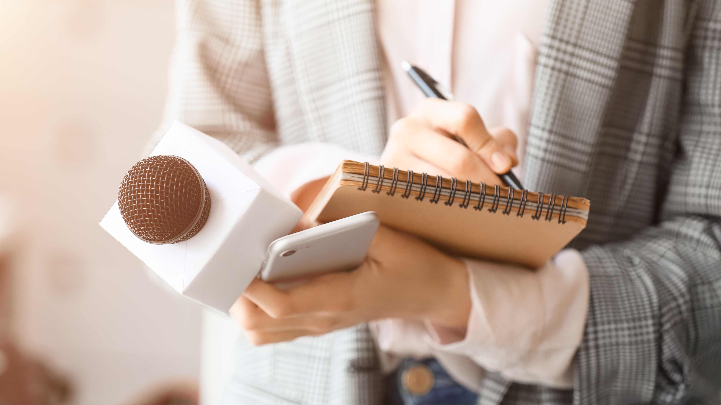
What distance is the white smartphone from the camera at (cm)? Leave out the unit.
25.7
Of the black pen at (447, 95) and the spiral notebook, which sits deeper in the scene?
black pen
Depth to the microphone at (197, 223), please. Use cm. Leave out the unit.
21.9
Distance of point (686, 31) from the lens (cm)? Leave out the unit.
42.4
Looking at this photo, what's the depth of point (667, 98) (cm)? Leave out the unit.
42.9
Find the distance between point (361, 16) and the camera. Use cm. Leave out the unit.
45.1
